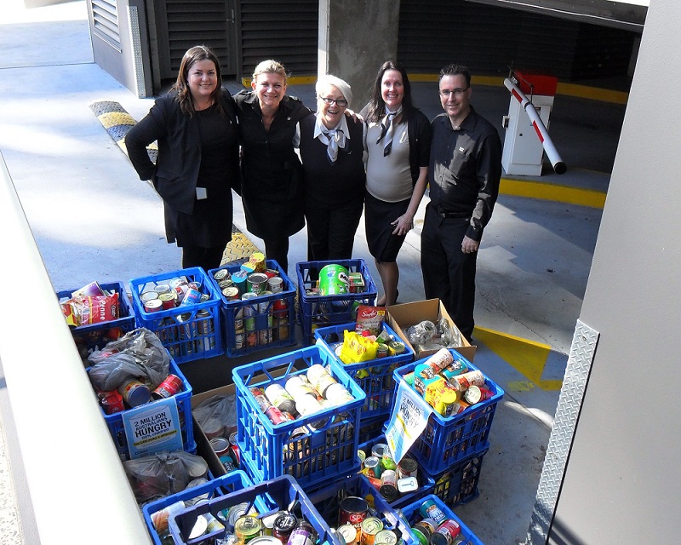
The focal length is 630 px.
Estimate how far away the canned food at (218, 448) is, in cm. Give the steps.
Opposite edges: (209, 443), (229, 443)
Actual span: about 10.6 cm
Apparent span = 229 - 209 = 20 px
Distance from the camera = focal length * actual span / apparent span = 630 * 10.6 / 20 = 333.9 cm
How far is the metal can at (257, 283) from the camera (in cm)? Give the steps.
Opposite edges: (257, 272), (257, 294)
Actual span: about 12.8 cm
Apparent span = 294 - 272 = 22 px
Distance from the camera = focal length * actual span / apparent span = 630 * 12.8 / 22 = 366.5 cm
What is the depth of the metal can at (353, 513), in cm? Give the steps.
Opposite edges: (354, 496), (354, 525)
Actual span: about 12.9 cm
Apparent span = 525 - 496 = 29 px
Distance from the camera = focal length * actual span / apparent span = 630 * 12.9 / 29 = 280.2 cm
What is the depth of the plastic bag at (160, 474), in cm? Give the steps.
Opposite edges: (130, 484), (206, 461)
Actual span: about 35.8 cm
Apparent span = sqrt((206 - 130)^2 + (484 - 461)^2) = 79 px
Distance from the camera = focal length * actual span / apparent span = 630 * 35.8 / 79 = 285.5 cm
